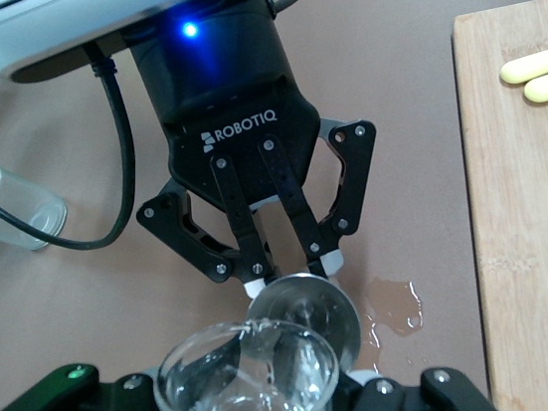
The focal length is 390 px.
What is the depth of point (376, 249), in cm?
31.4
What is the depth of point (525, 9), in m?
0.336
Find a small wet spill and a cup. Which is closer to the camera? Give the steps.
Small wet spill: at (393, 306), depth ~ 29.2 cm
Cup: at (254, 382), depth ~ 12.6 cm
Compare the depths: 12.6 < 29.2
Answer: cup
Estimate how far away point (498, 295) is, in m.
0.254
